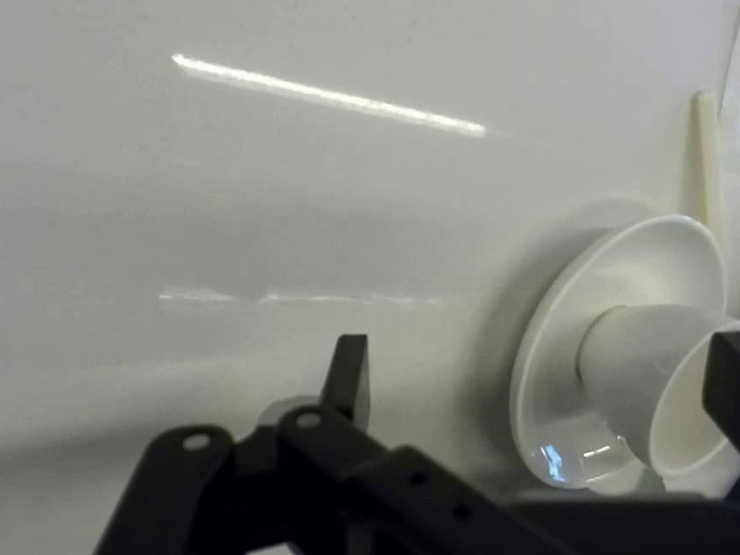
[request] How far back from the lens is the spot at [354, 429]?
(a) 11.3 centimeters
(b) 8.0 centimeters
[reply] (a) 11.3 centimeters
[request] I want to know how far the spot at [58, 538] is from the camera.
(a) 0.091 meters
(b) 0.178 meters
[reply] (b) 0.178 meters
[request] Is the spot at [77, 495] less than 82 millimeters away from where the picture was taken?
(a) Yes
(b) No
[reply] (b) No
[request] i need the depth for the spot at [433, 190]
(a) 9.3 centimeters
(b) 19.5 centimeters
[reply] (b) 19.5 centimeters
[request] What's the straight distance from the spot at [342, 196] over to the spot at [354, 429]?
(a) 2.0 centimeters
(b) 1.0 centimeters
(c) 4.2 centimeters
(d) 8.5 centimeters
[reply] (d) 8.5 centimeters
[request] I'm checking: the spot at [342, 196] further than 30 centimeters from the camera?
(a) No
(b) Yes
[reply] (a) No
